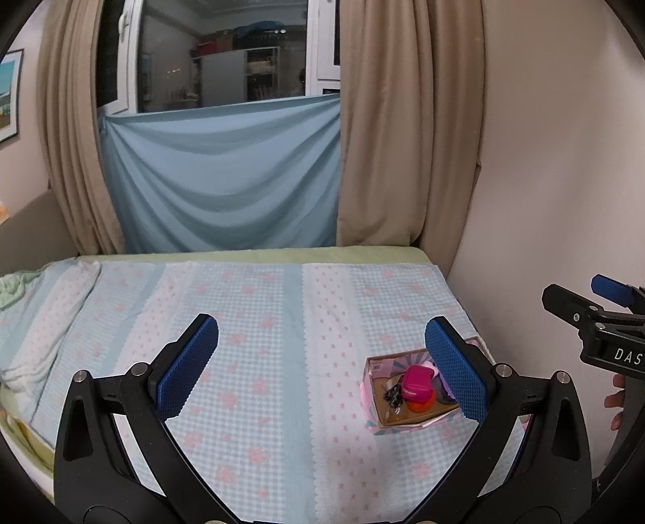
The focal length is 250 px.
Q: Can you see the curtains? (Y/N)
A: Y
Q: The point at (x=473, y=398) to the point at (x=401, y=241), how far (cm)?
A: 103.9
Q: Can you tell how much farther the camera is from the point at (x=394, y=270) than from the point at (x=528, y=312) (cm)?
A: 41.0
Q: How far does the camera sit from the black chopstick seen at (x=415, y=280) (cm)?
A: not visible
